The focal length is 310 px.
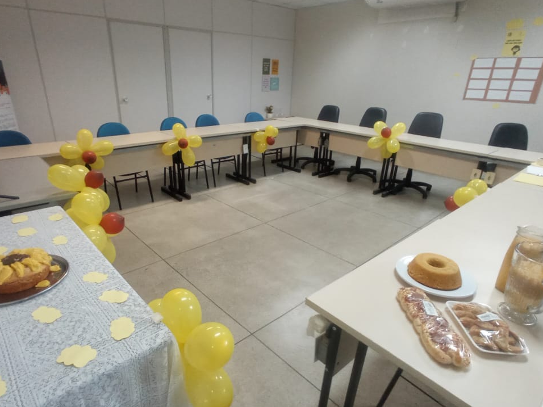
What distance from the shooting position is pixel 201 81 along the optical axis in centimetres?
604

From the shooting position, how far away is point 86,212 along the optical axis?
1.85m

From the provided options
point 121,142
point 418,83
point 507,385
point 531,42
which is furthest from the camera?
point 418,83

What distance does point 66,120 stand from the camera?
4.61 m

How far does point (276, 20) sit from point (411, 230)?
5.64m

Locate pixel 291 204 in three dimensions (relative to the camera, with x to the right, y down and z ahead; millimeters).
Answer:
(249, 14, 4137)

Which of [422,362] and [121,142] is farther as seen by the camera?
[121,142]

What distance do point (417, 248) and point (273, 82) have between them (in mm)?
6660

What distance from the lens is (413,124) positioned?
188 inches

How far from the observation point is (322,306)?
1042mm

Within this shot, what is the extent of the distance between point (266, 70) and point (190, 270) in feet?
18.8

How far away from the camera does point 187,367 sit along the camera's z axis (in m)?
1.03

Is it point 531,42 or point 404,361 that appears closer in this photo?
point 404,361

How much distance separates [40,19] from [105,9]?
92cm

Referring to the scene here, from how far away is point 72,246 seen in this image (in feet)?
4.20

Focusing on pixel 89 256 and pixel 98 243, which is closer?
pixel 89 256

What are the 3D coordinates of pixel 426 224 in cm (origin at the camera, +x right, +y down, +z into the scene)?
(181, 25, 377)

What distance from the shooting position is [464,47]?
507cm

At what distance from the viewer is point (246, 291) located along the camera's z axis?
7.92 ft

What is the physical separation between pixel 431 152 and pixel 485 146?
63 cm

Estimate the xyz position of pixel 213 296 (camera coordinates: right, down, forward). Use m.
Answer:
(-0.45, 0.71, 2.34)

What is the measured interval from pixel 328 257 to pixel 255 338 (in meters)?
1.18

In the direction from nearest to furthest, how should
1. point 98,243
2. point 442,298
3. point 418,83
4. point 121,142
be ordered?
1. point 442,298
2. point 98,243
3. point 121,142
4. point 418,83
